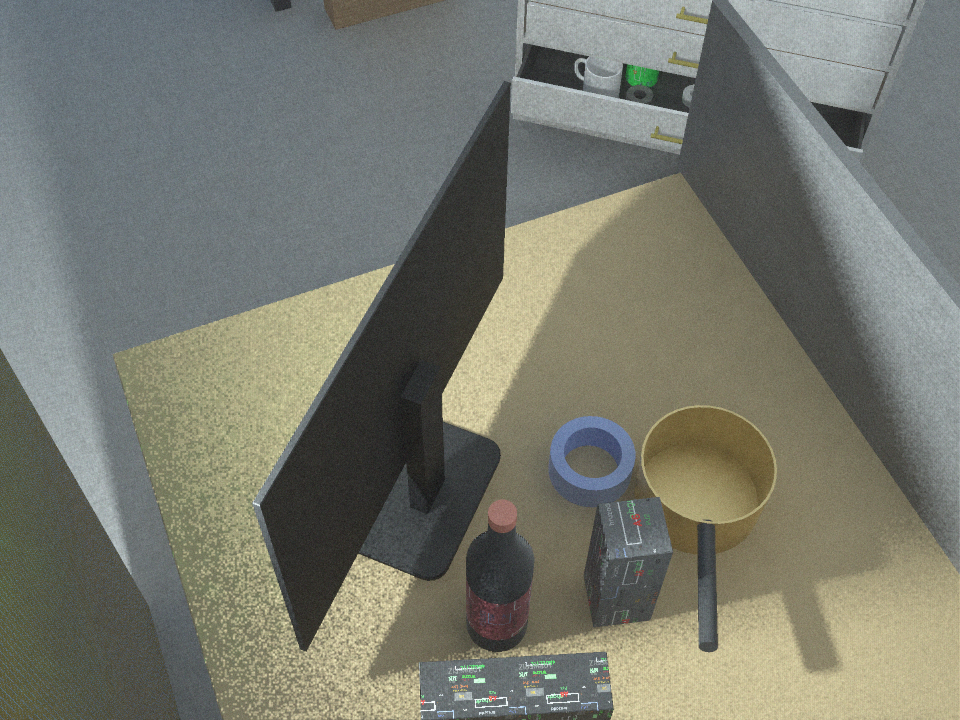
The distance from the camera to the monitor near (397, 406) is 1.3 m.
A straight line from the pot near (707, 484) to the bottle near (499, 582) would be 0.4 m long.
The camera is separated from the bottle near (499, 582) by 1.3 m.
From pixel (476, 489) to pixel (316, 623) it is 0.3 m.
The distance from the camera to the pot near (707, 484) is 1.6 m.
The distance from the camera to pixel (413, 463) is 1.4 m.
